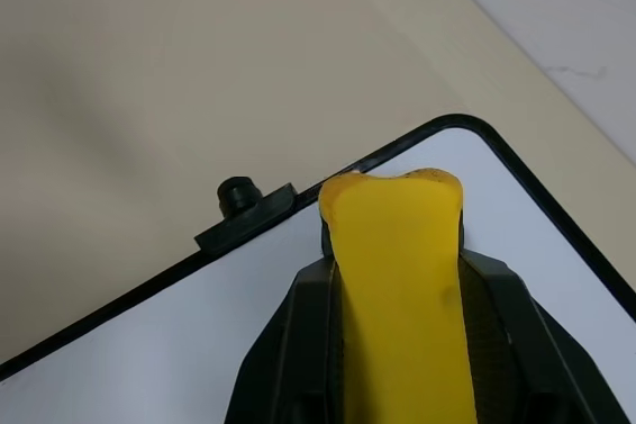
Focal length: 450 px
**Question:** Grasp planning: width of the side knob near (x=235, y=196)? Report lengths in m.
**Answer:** It measures about 0.012 meters.

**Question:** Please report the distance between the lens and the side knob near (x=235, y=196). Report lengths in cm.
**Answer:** Somewhere near 13.2 centimeters.

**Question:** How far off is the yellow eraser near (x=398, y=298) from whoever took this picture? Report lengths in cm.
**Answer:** That's 9.4 centimeters.

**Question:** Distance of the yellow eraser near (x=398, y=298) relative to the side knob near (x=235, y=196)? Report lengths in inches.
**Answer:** About 2.5 inches.

